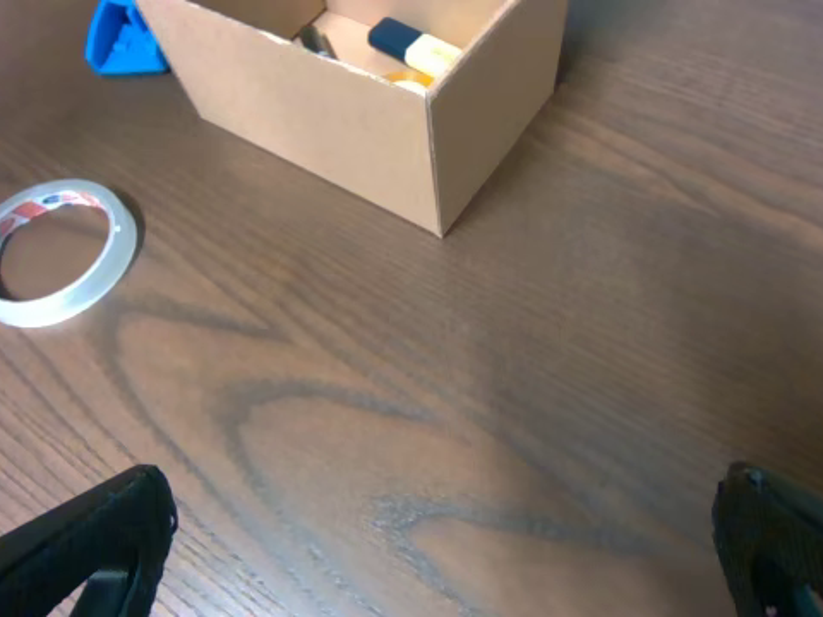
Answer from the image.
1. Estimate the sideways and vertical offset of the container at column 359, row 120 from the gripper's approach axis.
The gripper should go 3.9 cm to the left and 4.2 cm up.
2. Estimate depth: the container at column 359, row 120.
About 26.3 cm from the camera.
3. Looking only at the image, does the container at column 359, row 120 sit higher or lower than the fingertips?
The container at column 359, row 120 is higher in the image.
